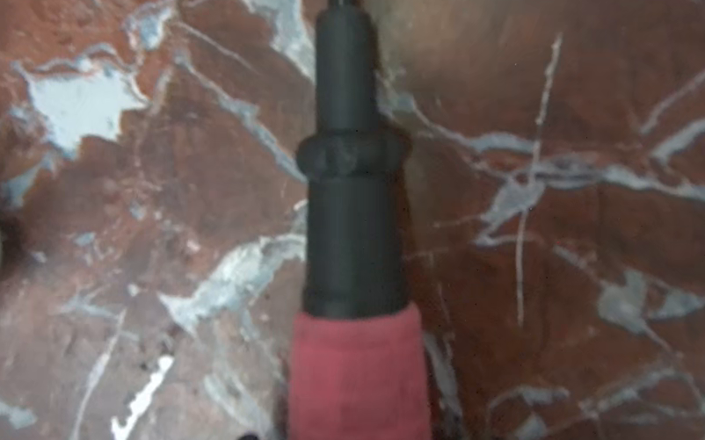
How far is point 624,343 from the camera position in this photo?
9.8 centimetres

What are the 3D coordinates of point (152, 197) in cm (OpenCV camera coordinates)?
(-3.5, -0.4, 10.6)

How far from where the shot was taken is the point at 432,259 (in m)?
0.100

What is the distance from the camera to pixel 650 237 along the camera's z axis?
0.094m

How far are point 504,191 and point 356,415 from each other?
0.039m

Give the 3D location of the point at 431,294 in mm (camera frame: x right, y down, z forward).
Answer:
(13, 11, 101)

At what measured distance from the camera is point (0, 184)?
110mm

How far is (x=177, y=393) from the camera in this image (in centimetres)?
11.2

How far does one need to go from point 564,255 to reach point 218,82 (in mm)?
63

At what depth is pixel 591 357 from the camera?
0.099 meters

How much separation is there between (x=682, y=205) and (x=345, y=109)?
0.055 metres

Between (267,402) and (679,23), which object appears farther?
(267,402)

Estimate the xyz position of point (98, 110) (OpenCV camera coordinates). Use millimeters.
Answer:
(-45, -19, 105)

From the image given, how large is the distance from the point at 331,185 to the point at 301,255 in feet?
0.066

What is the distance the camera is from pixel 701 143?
0.297 feet

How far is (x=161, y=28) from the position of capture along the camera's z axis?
0.330 feet

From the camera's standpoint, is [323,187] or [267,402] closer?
[323,187]

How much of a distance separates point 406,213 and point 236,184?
30 millimetres

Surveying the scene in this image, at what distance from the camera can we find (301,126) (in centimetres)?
10.0
